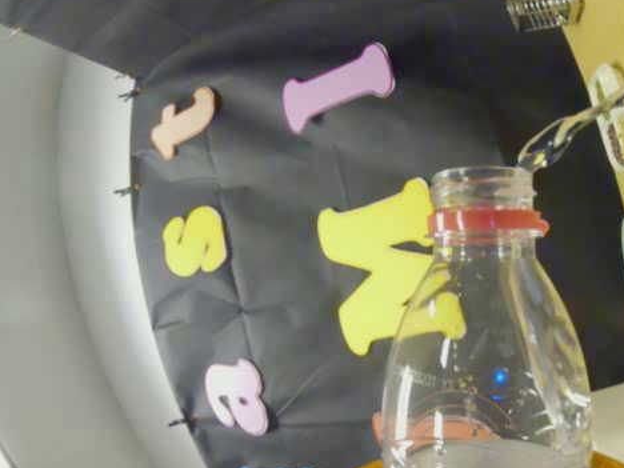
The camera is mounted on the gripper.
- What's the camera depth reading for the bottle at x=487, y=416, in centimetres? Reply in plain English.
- The distance from the camera to the bottle at x=487, y=416 is 8.4 centimeters.
